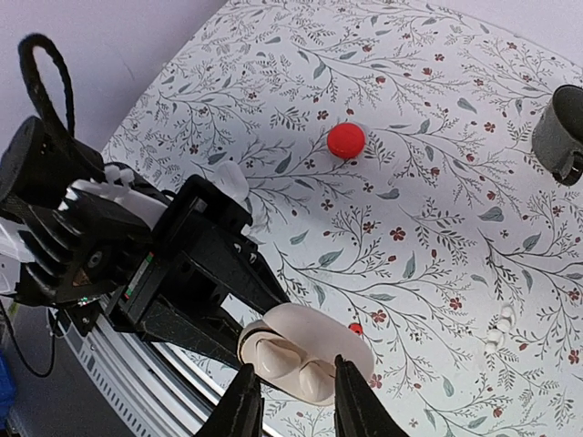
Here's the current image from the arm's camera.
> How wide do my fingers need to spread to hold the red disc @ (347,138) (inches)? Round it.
2 inches
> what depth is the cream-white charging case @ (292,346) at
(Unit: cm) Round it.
12 centimeters
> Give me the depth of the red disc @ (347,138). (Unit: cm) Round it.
38 centimeters
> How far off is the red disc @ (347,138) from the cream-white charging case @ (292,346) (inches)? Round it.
12 inches
